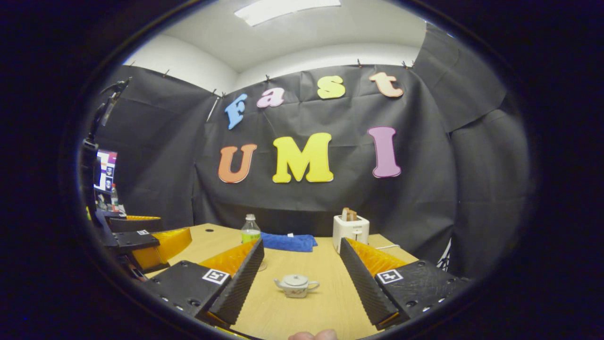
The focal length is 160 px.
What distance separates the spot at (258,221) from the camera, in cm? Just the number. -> 91.5
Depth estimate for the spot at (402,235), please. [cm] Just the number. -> 67.2
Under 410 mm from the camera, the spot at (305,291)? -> Yes
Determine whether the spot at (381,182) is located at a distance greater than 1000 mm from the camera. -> No
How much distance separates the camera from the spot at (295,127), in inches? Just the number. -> 36.4
